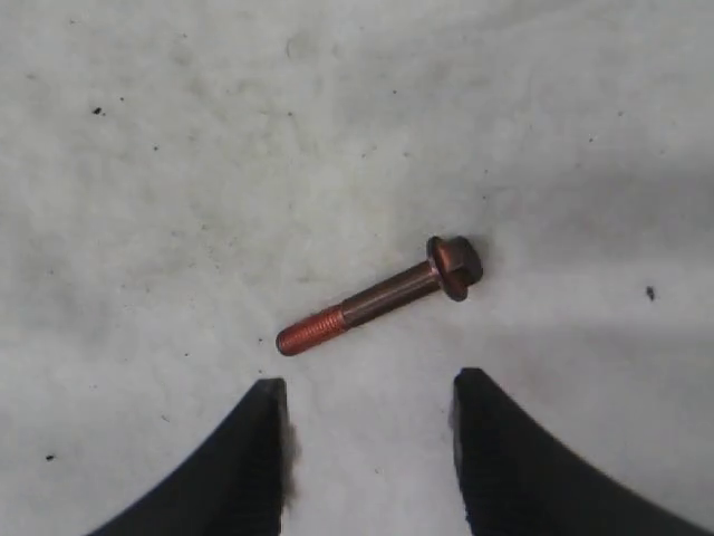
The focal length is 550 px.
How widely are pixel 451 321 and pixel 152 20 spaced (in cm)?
11.9

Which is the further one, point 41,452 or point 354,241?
point 41,452

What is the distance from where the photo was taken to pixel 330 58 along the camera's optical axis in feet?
0.47

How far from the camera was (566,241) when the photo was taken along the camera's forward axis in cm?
14.2

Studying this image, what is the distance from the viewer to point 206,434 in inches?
7.66

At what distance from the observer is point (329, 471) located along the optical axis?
18.6 centimetres

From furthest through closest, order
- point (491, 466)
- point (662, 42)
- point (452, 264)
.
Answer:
point (452, 264), point (662, 42), point (491, 466)

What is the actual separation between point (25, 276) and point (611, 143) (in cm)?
19.1

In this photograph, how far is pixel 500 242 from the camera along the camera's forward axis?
146 millimetres

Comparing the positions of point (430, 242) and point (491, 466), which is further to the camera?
point (430, 242)

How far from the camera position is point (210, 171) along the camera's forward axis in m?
0.16

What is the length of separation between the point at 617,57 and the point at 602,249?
0.05 meters

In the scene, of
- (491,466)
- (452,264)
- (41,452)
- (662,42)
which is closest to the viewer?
(491,466)

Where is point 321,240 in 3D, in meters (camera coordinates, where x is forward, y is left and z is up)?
(0.159, 0.011, 0.001)

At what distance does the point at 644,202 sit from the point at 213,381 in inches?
5.57

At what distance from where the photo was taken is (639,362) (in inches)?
5.77

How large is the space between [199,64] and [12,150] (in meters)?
0.07

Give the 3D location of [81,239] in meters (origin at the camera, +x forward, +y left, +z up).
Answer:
(0.182, 0.092, 0.002)

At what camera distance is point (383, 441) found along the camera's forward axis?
17.6 cm

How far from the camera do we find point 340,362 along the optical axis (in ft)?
0.56

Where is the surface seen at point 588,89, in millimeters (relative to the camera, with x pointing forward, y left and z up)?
(130, -54, 37)

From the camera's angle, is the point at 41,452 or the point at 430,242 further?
the point at 41,452

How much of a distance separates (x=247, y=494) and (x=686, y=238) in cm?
11.6
